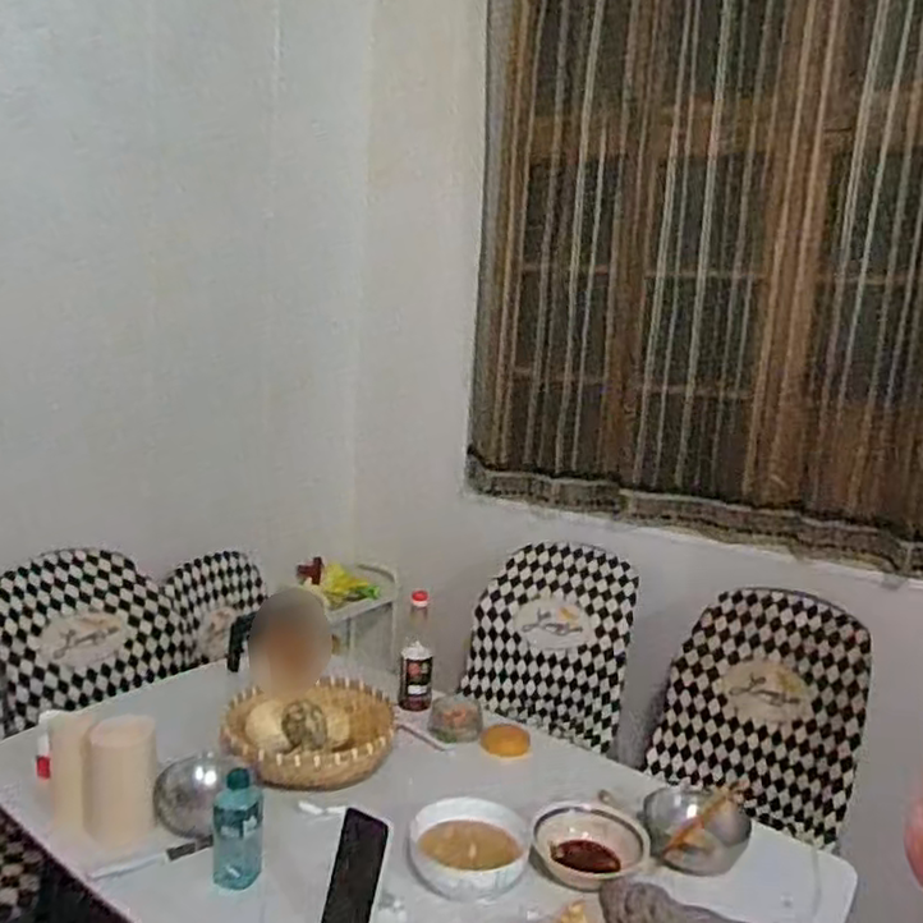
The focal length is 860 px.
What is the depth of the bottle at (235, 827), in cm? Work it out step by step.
Opposite edges: (238, 765), (237, 890)
Actual size ~ 16.7 cm
Size in the image = sqrt((238 - 237)**2 + (890 - 765)**2) = 125 px
Distance from the camera = focal length * actual size / size in the image = 860 * 16.7 / 125 = 114.9 cm
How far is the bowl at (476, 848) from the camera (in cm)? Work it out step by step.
Opposite edges: (407, 848), (529, 848)
Actual size ~ 16.9 cm
Size in the image = 529 - 407 = 122 px
Distance from the camera = focal length * actual size / size in the image = 860 * 16.9 / 122 = 119.1 cm
